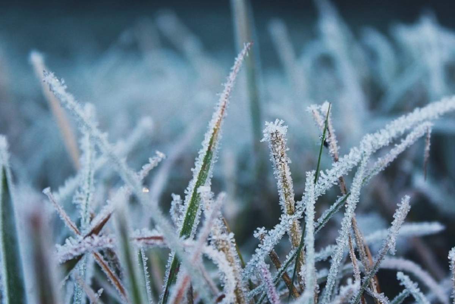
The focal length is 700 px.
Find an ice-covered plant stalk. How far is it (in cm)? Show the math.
Position in the image: (204, 170)
Endpoints: (162, 302), (245, 44)
Span in pixels = sqrt((245 - 162)^2 + (302 - 44)^2) = 271 px
Real span: about 6.1 cm
Distance = focal length * real span / span in pixels = 700 * 6.1 / 271 = 15.8 cm
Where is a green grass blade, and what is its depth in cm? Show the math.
Position in the image: (316, 180)
Endpoints: (287, 301), (330, 103)
Span in pixels = sqrt((330 - 287)^2 + (301 - 103)^2) = 203 px
Real span: about 4.4 cm
Distance = focal length * real span / span in pixels = 700 * 4.4 / 203 = 15.2 cm
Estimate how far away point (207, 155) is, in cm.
15.9
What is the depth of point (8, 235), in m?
0.14
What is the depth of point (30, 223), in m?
0.12
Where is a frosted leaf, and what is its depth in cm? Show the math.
Position in the image: (125, 169)
Endpoints: (52, 73), (205, 293)
Span in pixels = sqrt((205 - 52)^2 + (293 - 73)^2) = 268 px
Real span: about 5.5 cm
Distance = focal length * real span / span in pixels = 700 * 5.5 / 268 = 14.4 cm
